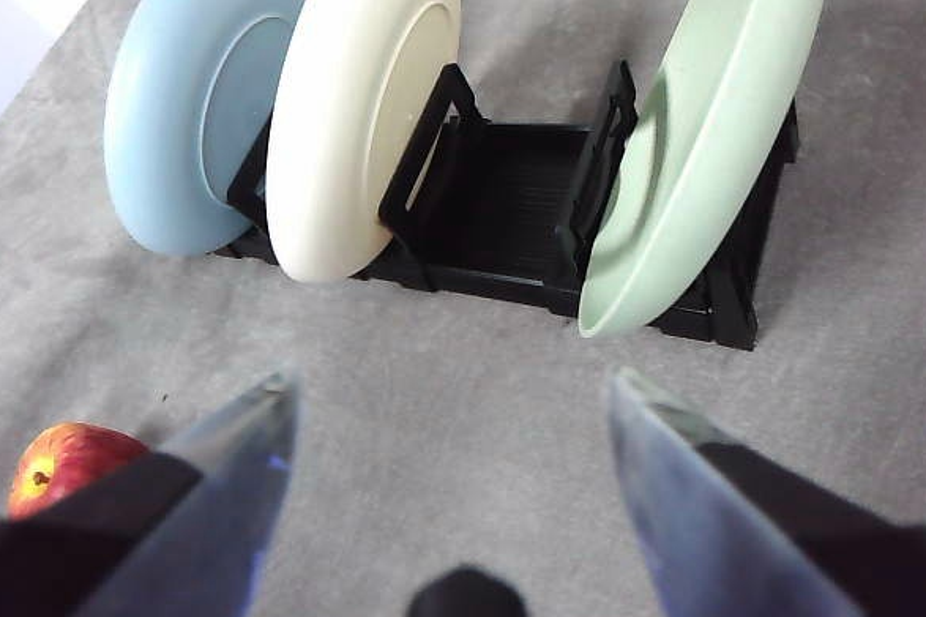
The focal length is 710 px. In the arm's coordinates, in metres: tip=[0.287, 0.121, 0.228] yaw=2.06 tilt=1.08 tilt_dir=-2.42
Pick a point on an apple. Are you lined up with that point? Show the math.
Apple: at (70, 455)
Spot straight below the gripper: (653, 613)
Error right in the image: about -0.293 m
Error up in the image: about 0.088 m
Image right, in the arm's axes = (cos(yaw), sin(yaw)) = (cos(2.06), sin(2.06)) = (-0.470, 0.883)
Image up, in the arm's axes = (-sin(yaw), cos(yaw)) = (-0.883, -0.470)
Move = error right * image right + error up * image up = -0.293 * (-0.470, 0.883) + 0.088 * (-0.883, -0.470) = (0.060, -0.300) m
Goal = tip + move = (0.287, 0.121) + (0.060, -0.300) = (0.347, -0.179) m
Length of the move = sqrt(0.060^2 + (-0.300)^2) = 0.306 m
Lined up (within 0.02 m)? 0.306 >= 0.02, so no
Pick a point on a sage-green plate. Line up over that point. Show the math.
Sage-green plate: at (735, 57)
Spot straight below the gripper: (653, 613)
Error right in the image: about 0.071 m
Error up in the image: about 0.101 m
Image right, in the arm's axes = (cos(yaw), sin(yaw)) = (cos(2.06), sin(2.06)) = (-0.470, 0.883)
Image up, in the arm's axes = (-sin(yaw), cos(yaw)) = (-0.883, -0.470)
Move = error right * image right + error up * image up = 0.071 * (-0.470, 0.883) + 0.101 * (-0.883, -0.470) = (-0.123, 0.015) m
Goal = tip + move = (0.287, 0.121) + (-0.123, 0.015) = (0.164, 0.136) m
Length of the move = sqrt((-0.123)^2 + 0.015^2) = 0.124 m
Lined up before moving (within 0.02 m)? 0.124 >= 0.02, so no
